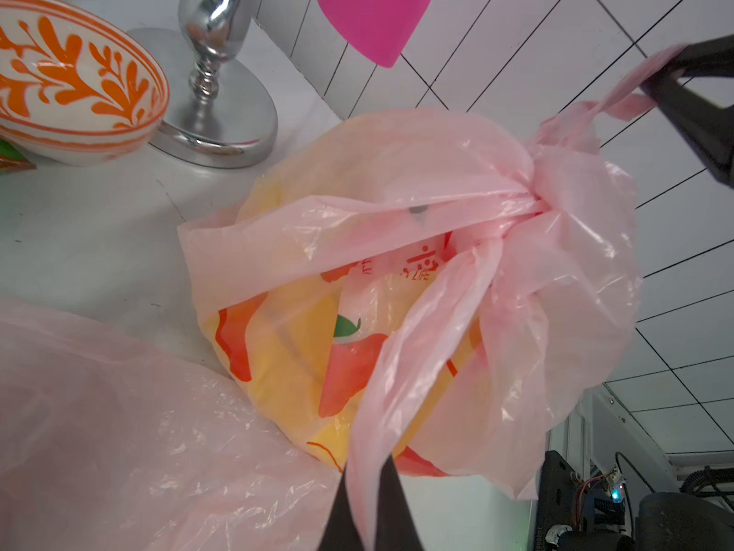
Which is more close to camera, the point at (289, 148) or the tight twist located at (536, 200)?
the tight twist located at (536, 200)

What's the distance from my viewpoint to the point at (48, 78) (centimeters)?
21.2 centimeters

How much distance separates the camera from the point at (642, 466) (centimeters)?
44.3 centimeters

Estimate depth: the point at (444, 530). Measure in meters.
0.245 meters

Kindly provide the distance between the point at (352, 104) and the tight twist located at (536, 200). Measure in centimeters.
45.4 centimeters

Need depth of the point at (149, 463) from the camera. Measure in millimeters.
167 millimeters

